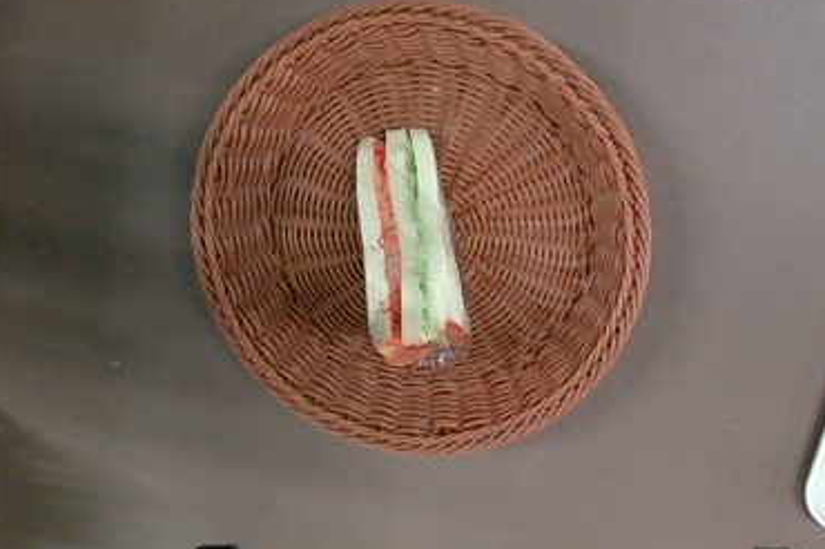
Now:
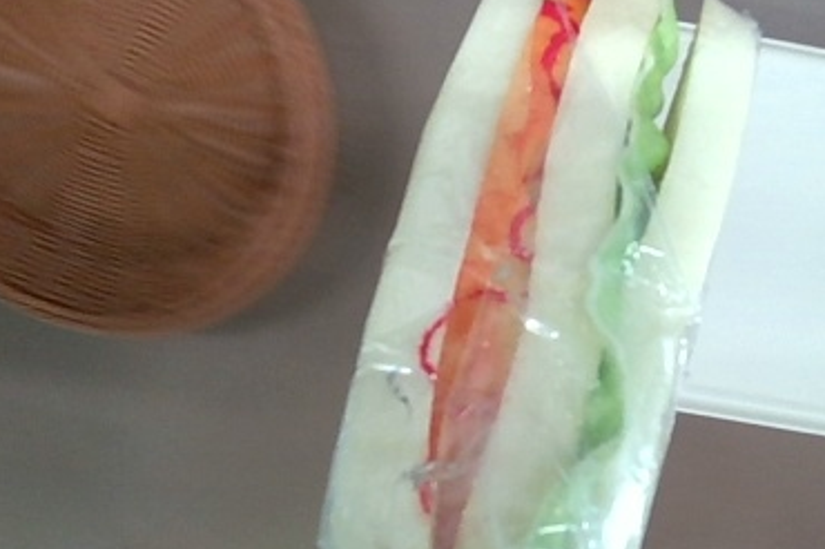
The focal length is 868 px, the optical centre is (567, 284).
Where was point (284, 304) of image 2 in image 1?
[550, 425]
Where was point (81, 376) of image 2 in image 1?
[336, 481]
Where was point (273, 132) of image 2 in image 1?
[575, 266]
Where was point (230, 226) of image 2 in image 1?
[518, 351]
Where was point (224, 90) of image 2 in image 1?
[533, 224]
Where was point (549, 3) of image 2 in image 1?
moved
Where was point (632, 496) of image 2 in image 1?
moved
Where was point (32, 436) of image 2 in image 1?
[276, 536]
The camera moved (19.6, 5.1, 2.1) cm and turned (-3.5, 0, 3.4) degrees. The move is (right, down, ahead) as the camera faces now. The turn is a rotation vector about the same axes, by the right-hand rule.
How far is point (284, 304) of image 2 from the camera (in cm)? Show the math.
In image 1: (550, 425)
Lens distortion: small
Corrected for the turn = (550, 425) rotated by (3.5, 0, -3.4) degrees = (557, 372)
Parallax in x = 557 - 284 = 273 px
Pixels from centre = 557 - 567 = -10 px
Depth = (focal length · move right - pixels from centre · move ahead) / parallax = (868 · 19.6 - (-10) · 2.1) / 273 = (17012.8 - (-21)) / 273 = 17033.8 / 273 = 62.4 cm
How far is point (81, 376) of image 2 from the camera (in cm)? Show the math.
In image 1: (336, 481)
Lens distortion: small
Corrected for the turn = (336, 481) rotated by (3.5, 0, -3.4) degrees = (349, 439)
Parallax in x = 349 - 81 = 268 px
Pixels from centre = 349 - 567 = -218 px
Depth = (focal length · move right - pixels from centre · move ahead) / parallax = (868 · 19.6 - (-218) · 2.1) / 268 = (17012.8 - (-457.8)) / 268 = 17470.6 / 268 = 65.2 cm
